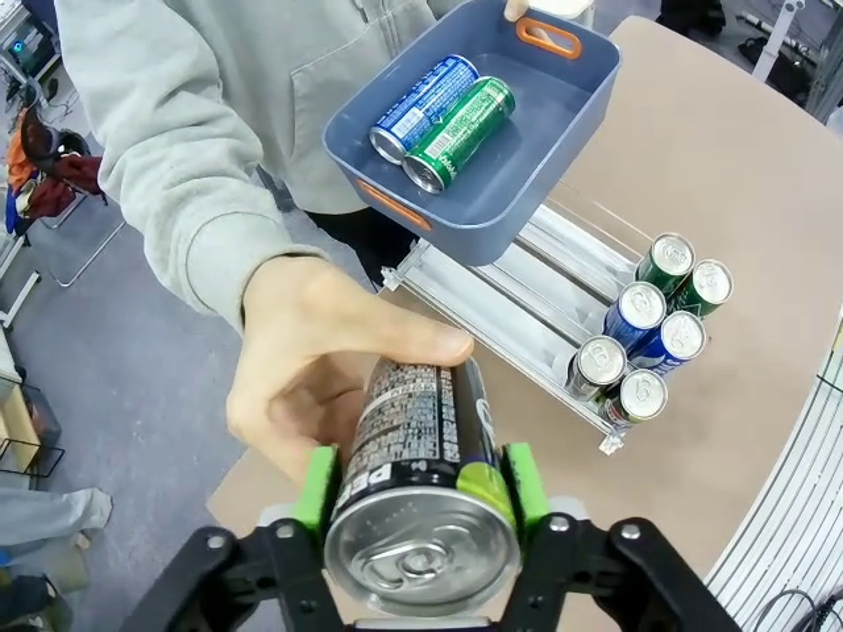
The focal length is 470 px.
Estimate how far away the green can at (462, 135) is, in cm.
45.9
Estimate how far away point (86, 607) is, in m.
1.403
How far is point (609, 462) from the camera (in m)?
0.545
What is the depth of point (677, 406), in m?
0.550
